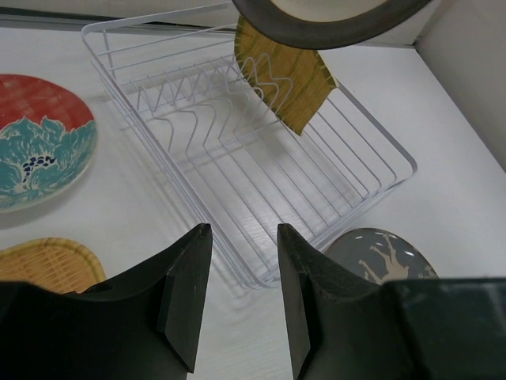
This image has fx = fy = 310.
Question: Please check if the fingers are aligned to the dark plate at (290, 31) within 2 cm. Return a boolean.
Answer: false

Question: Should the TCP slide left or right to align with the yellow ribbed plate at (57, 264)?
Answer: left

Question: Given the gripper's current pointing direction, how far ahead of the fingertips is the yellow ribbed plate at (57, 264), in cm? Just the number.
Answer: 7.4

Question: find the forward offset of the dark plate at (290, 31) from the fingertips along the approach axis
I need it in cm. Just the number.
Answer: 20.4

